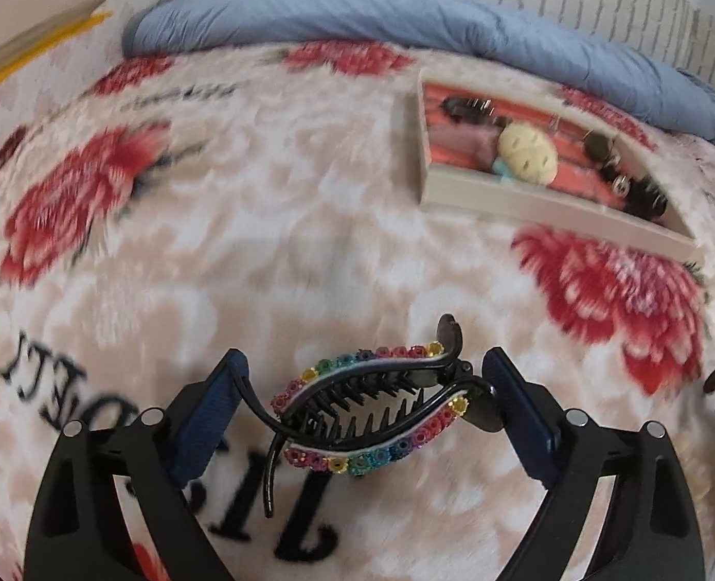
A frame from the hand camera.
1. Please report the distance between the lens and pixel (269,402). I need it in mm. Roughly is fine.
Approximately 144 millimetres.
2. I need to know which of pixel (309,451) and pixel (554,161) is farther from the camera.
Pixel (554,161) is the farther one.
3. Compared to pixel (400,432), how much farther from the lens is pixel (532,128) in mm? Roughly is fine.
My estimate is 138 millimetres.
